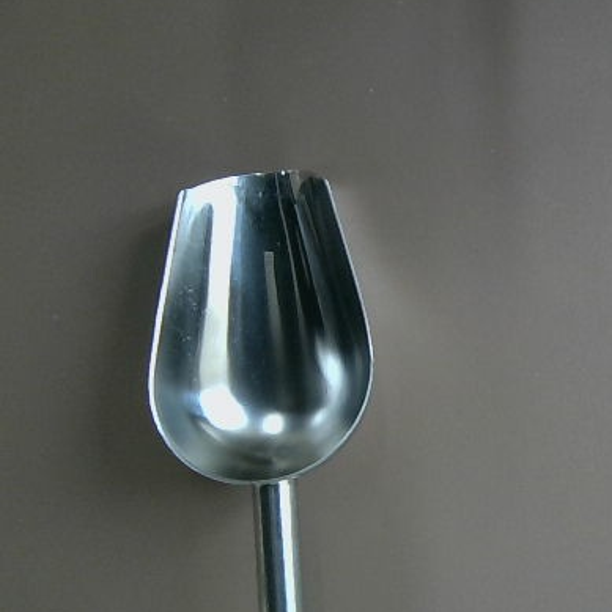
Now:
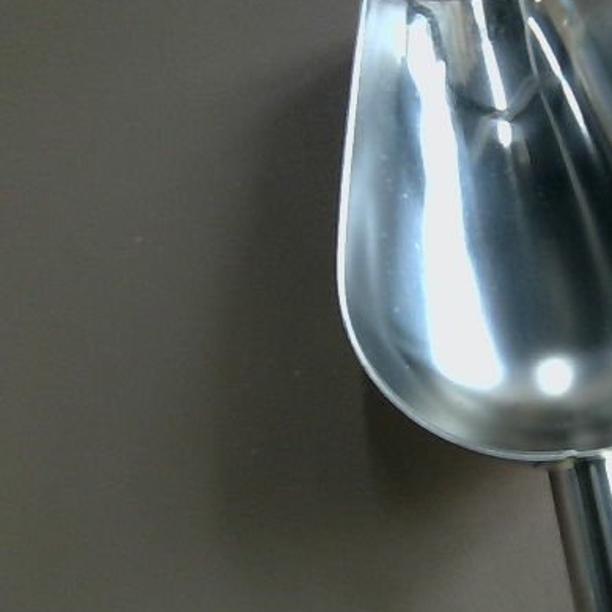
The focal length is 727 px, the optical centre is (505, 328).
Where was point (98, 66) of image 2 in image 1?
[29, 202]
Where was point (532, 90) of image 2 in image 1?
[284, 246]
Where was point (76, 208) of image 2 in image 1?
[17, 294]
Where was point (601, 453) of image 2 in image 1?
[279, 481]
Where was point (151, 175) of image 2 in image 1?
[62, 276]
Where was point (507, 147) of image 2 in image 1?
[264, 281]
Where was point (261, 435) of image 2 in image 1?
[126, 437]
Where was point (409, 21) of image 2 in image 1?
[218, 192]
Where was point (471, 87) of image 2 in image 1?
[253, 238]
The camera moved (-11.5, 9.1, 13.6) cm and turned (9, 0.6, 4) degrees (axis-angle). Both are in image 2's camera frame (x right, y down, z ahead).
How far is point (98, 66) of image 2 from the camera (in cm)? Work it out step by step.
In image 1: (29, 202)
Lens distortion: small
With the camera's turn undone = (29, 202) rotated by (-9, -0.6, -4) degrees = (20, 350)
Disparity in y = 350 − 66 = 284 px
Pixels from centre = 350 − 328 = 22 px
Depth = (focal length × move down − pixels from centre × move ahead) ÷ disparity = (727 × 9.1 − 22 × 13.6) ÷ 284 = (6615.7 − 299.2) ÷ 284 = 6316.5 ÷ 284 = 22.2 cm
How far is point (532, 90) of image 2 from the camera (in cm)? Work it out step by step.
In image 1: (284, 246)
Lens distortion: small
With the camera's turn undone = (284, 246) rotated by (-9, -0.6, -4) degrees = (275, 376)
Disparity in y = 376 − 90 = 286 px
Pixels from centre = 376 − 328 = 48 px
Depth = (focal length × move down − pixels from centre × move ahead) ÷ disparity = (727 × 9.1 − 48 × 13.6) ÷ 286 = (6615.7 − 652.8) ÷ 286 = 5962.9 ÷ 286 = 20.8 cm
